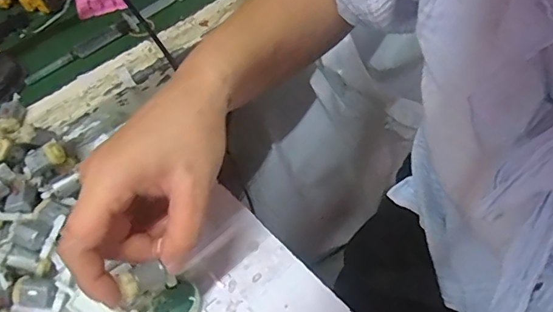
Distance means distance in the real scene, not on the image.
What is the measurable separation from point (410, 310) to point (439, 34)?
0.236m

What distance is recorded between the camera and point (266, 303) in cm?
35.5

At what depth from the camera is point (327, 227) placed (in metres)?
1.046

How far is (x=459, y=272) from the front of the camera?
36.1 cm

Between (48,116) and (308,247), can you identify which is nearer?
(48,116)

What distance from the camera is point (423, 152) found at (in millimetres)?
450

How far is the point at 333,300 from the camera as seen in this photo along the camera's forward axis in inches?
13.81

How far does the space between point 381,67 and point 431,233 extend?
63.7 cm

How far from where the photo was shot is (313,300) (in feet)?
1.156

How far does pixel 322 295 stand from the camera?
35.4 cm

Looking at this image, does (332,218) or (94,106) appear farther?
(332,218)

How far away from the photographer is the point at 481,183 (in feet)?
0.886

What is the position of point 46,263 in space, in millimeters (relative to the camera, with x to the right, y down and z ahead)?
(-164, 76, 362)

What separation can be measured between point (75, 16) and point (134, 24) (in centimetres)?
8.2

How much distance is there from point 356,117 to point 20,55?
488mm

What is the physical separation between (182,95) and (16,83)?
28.9 cm

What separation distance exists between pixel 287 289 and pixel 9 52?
0.402 m

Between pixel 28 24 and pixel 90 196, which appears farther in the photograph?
pixel 28 24

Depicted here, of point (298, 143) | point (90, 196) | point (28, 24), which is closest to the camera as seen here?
point (90, 196)

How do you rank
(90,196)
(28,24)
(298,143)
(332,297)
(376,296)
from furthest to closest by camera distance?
(298,143), (28,24), (376,296), (332,297), (90,196)

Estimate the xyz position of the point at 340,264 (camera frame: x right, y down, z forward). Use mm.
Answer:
(142, 237, 1077)

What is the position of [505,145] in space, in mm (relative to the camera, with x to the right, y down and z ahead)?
(117, -5, 240)

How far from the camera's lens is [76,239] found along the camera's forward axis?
0.865 ft
